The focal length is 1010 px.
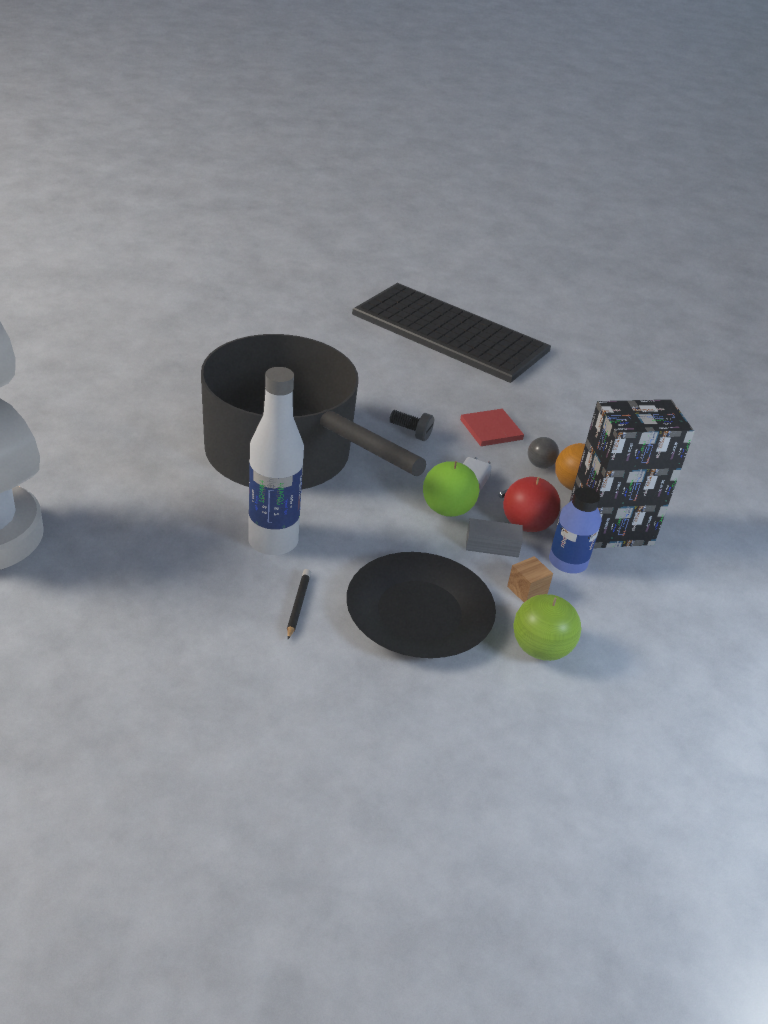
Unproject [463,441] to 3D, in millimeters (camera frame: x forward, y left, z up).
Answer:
(1416, -111, 99)

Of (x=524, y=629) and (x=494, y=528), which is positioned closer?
(x=524, y=629)

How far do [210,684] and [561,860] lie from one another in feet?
1.26

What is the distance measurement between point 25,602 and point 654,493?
2.412 feet

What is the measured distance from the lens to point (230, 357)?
1.35 meters

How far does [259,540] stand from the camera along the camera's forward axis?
118.6 centimetres

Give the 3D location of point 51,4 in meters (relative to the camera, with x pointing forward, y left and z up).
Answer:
(2.903, 0.953, 1.454)

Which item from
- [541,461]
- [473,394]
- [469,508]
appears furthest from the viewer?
[473,394]

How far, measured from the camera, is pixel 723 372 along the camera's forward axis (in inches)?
64.56

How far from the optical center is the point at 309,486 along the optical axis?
130.0cm

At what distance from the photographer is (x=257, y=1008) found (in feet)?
2.60

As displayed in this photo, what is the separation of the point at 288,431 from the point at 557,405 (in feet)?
1.81

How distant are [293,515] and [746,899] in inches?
24.00

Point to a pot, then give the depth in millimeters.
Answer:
(311, 395), 1414 millimeters

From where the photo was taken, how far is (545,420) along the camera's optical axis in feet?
4.85

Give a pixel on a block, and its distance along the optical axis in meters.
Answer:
[529, 579], 1.157 meters

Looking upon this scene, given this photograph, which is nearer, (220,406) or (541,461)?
(220,406)

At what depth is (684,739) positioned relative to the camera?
1.04 metres

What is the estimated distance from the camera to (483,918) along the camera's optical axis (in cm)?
86.8
